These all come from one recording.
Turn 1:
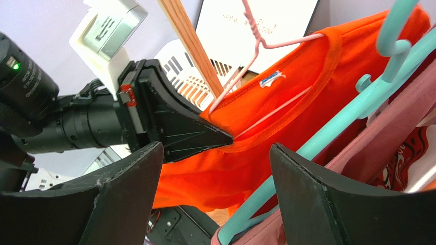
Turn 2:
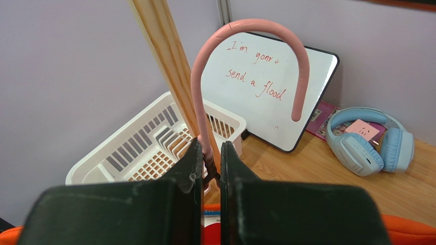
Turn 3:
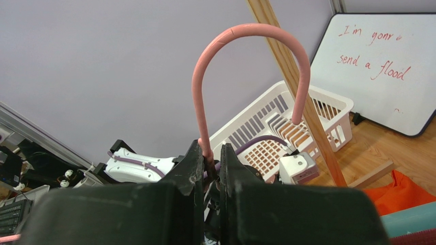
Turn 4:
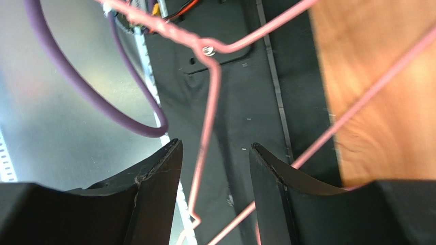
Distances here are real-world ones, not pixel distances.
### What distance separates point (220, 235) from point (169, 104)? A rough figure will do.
Around 0.15 m, point to point.

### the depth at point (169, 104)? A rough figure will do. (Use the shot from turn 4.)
Roughly 0.23 m from the viewpoint.

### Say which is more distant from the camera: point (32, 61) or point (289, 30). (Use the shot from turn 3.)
Point (289, 30).

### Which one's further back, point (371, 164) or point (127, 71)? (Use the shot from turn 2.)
Point (127, 71) sits farther back.

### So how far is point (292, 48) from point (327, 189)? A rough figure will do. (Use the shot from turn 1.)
It's about 0.67 m.

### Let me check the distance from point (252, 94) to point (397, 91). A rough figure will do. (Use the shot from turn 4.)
About 0.11 m apart.

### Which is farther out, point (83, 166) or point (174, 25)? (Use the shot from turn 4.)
Point (83, 166) is the more distant one.

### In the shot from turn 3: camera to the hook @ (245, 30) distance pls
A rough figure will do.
0.09 m.

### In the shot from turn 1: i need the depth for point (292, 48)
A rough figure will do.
It's 0.67 m away.

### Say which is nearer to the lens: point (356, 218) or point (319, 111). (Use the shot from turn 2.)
Point (356, 218), by the look of it.

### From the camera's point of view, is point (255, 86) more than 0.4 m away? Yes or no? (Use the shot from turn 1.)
No.

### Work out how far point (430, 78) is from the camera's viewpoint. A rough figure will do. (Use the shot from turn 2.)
Looks like 0.48 m.

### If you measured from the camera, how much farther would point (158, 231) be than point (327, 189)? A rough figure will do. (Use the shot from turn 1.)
Roughly 0.55 m farther from the camera.

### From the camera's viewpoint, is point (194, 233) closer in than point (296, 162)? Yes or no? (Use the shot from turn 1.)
No.

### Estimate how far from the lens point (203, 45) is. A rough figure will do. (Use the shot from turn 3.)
0.70 m, roughly.

